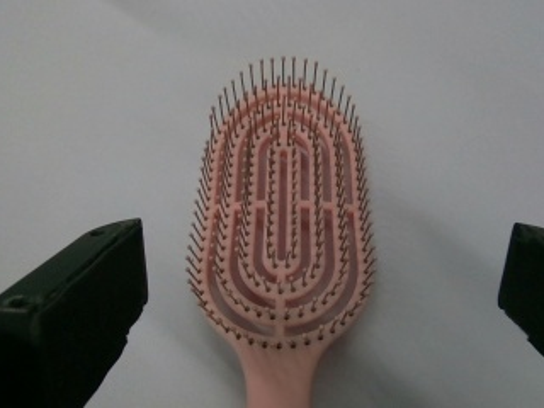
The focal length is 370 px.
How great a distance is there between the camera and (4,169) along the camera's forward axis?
18.6 centimetres

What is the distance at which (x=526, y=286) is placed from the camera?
8.0 cm

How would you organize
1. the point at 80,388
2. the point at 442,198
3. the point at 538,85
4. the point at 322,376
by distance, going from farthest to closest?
the point at 538,85, the point at 442,198, the point at 322,376, the point at 80,388

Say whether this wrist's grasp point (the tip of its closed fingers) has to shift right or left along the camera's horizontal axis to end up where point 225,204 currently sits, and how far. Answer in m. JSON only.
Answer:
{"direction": "left", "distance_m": 0.033}

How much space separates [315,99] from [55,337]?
143mm

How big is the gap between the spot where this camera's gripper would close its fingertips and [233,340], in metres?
0.048

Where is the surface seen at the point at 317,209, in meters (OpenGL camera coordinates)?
(0.019, -0.002, -0.152)

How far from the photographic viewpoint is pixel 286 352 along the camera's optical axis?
0.119 metres

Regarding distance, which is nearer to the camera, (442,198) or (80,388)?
(80,388)

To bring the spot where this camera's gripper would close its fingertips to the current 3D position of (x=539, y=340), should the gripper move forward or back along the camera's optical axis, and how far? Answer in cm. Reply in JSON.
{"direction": "back", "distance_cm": 3.5}

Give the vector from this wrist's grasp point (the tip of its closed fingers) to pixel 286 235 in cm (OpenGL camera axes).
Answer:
(-0.7, -0.6, -3.5)

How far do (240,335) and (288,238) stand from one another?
4.1 cm

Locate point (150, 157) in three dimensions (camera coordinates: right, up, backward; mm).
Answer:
(-59, 23, -183)

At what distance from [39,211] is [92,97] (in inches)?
2.69

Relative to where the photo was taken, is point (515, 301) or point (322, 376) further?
point (322, 376)

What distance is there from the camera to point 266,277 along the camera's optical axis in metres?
0.140

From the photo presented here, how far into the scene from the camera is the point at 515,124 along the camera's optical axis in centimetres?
17.5

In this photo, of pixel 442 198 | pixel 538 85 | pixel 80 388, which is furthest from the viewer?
pixel 538 85

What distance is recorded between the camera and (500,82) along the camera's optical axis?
0.187m

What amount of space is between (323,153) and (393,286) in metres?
0.064

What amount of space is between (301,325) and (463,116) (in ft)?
0.429

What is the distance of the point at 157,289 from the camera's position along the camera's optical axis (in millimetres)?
154

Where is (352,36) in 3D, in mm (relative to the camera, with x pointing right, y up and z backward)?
(46, 96, -209)

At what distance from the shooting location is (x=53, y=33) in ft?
0.748

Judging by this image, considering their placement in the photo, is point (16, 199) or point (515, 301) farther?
point (16, 199)

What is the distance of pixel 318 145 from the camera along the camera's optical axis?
0.167 metres

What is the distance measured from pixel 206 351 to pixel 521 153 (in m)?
0.165
